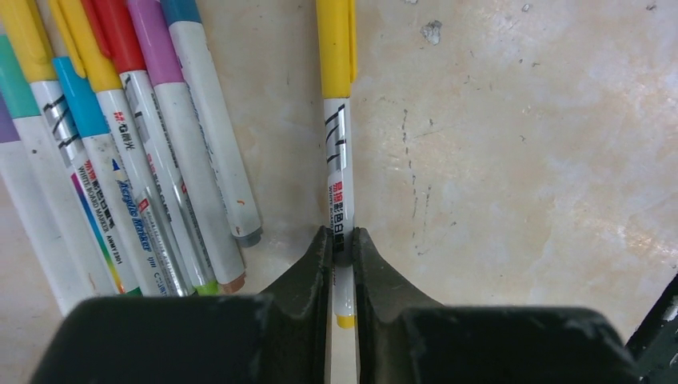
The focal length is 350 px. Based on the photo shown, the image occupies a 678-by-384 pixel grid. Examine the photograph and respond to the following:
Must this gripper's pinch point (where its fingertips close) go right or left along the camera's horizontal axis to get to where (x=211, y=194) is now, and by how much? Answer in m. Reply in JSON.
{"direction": "left", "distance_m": 0.057}

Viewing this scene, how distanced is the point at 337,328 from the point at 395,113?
10.6 centimetres

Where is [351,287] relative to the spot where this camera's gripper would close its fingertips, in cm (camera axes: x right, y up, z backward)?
(0.3, -2.3, -0.3)

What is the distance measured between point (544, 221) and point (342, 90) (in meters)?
0.11

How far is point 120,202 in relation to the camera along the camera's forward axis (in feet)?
0.47

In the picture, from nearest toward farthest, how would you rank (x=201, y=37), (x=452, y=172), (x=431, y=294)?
(x=431, y=294) < (x=201, y=37) < (x=452, y=172)

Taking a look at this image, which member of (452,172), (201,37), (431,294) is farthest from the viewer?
(452,172)

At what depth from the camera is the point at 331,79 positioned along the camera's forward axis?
0.13m

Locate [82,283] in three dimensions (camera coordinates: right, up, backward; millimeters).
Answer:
(-118, -41, -153)

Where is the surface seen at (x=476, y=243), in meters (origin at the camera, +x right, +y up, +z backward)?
(0.063, -0.025, -0.164)

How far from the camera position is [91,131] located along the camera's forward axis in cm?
13.5

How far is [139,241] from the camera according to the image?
0.15m

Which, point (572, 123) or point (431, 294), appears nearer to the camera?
point (431, 294)

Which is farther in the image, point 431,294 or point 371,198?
point 371,198

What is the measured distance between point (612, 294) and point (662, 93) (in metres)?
0.10

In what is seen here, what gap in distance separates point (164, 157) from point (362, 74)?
88mm

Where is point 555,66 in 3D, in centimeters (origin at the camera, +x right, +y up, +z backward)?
(8.9, 5.3, -14.4)

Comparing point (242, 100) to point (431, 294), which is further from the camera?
point (242, 100)

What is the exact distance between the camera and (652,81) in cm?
14.7

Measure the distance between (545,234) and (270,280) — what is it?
0.452 feet

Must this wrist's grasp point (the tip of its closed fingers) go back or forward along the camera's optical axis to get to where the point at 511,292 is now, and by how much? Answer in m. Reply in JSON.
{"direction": "forward", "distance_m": 0.022}

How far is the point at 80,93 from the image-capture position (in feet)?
0.43

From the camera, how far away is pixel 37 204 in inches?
5.61

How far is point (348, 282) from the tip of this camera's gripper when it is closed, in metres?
0.02

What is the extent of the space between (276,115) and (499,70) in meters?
0.10

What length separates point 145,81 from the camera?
0.438ft

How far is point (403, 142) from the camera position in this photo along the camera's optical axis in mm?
151
